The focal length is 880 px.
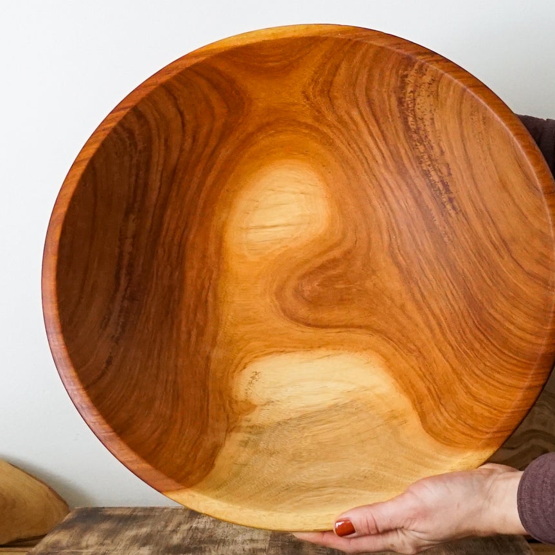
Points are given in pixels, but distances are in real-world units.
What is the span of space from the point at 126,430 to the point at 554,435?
0.58 metres

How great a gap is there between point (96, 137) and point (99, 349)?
195 millimetres

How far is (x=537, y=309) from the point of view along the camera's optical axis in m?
0.80

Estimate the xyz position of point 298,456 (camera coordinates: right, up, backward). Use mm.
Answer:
(21, -184, -892)

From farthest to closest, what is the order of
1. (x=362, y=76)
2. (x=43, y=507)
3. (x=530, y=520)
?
(x=43, y=507), (x=362, y=76), (x=530, y=520)

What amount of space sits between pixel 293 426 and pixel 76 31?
1.94ft

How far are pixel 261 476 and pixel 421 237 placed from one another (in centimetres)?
30

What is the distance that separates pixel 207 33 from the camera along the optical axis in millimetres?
1140

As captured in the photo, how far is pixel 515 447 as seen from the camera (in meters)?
1.10

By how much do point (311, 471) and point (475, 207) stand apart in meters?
0.31

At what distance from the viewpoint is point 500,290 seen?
0.86m

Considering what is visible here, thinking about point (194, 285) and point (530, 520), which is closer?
point (530, 520)

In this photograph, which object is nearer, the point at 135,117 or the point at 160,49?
the point at 135,117

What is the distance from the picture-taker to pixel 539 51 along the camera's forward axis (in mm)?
1142

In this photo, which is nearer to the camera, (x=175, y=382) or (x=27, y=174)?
(x=175, y=382)

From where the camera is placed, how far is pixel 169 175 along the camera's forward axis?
35.3 inches

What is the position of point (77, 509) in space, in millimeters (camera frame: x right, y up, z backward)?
(-242, -280, -1037)

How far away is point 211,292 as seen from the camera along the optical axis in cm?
93

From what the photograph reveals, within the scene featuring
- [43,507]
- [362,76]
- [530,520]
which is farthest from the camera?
[43,507]

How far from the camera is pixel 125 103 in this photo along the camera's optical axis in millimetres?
811

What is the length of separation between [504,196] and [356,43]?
20cm

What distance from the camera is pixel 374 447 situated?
894 mm

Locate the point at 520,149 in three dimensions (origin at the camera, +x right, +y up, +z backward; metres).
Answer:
(0.21, 0.11, -0.78)
